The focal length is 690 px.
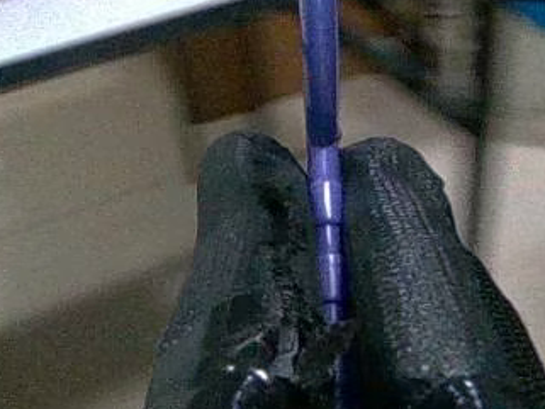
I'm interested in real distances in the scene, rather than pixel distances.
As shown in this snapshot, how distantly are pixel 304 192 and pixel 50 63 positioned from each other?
1.069ft

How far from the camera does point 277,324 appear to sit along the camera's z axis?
0.062 meters

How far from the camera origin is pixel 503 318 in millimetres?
66

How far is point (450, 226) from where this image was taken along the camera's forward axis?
0.254 ft

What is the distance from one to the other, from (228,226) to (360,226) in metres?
0.015

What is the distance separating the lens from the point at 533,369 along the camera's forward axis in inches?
2.48

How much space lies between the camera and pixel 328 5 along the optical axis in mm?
94

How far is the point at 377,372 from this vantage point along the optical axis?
0.210ft

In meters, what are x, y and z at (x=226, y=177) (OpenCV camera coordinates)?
(-0.006, -0.003, 0.085)

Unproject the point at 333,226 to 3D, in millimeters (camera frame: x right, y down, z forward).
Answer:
(7, 3, 84)

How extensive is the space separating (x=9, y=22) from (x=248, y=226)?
1.235ft

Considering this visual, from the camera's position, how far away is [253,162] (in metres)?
0.086

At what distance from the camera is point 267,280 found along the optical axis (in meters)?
0.066

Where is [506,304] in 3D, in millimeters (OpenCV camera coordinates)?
(23, 10, 69)

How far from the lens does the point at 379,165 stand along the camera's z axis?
0.280 ft
